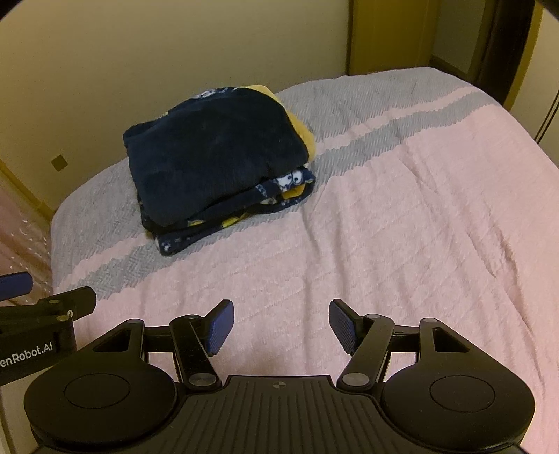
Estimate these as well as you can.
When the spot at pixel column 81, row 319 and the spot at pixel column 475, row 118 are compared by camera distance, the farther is the spot at pixel column 475, row 118.
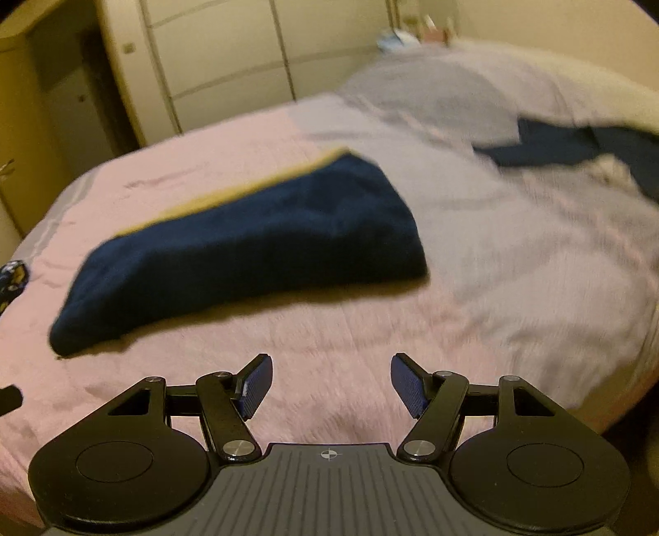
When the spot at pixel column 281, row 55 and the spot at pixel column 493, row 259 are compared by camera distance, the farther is the spot at pixel column 281, row 55.
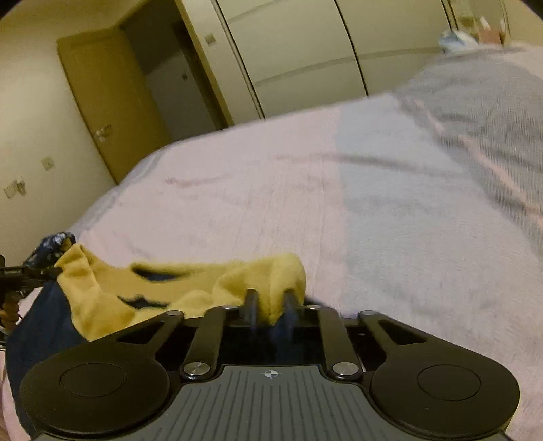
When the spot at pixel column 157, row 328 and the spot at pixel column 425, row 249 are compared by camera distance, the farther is the spot at pixel column 425, row 249.
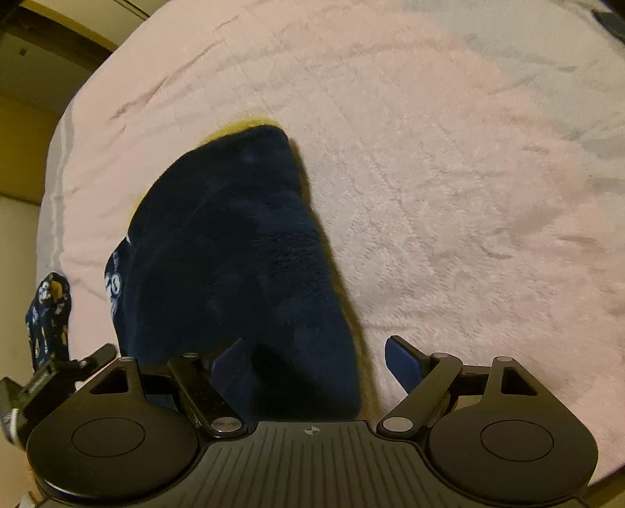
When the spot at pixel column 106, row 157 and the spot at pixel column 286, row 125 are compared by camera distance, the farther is the spot at pixel column 106, row 157.
